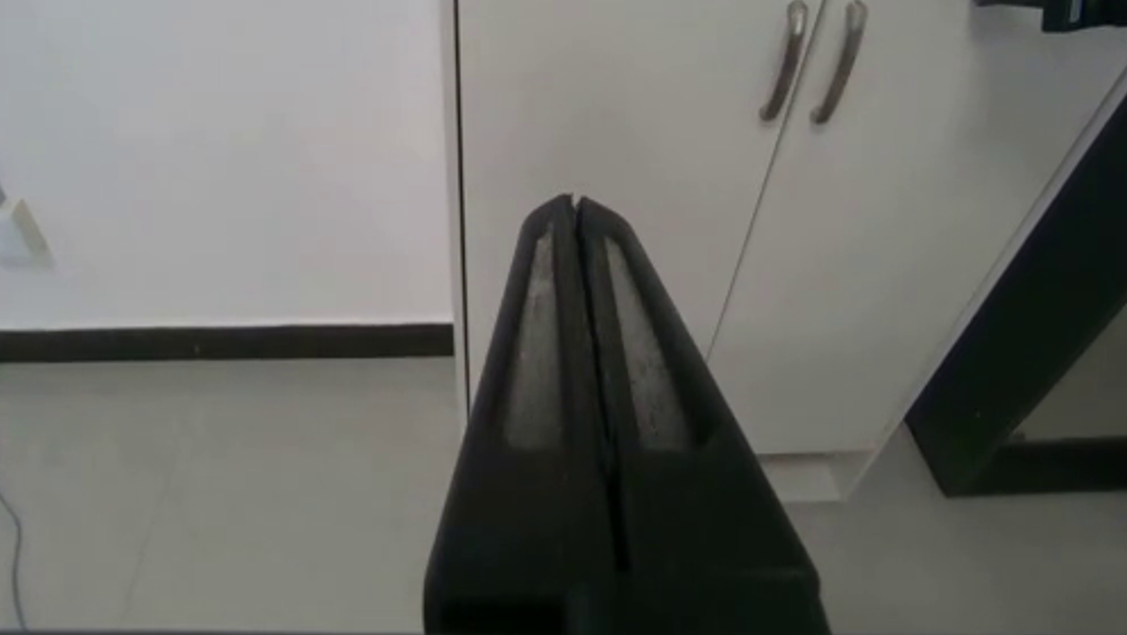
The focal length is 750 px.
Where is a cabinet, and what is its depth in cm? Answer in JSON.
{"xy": [654, 107], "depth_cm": 60.3}
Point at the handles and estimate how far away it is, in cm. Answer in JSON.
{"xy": [844, 66], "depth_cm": 58.6}
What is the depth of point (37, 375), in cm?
125.0
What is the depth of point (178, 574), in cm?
103.3
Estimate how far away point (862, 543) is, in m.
1.109
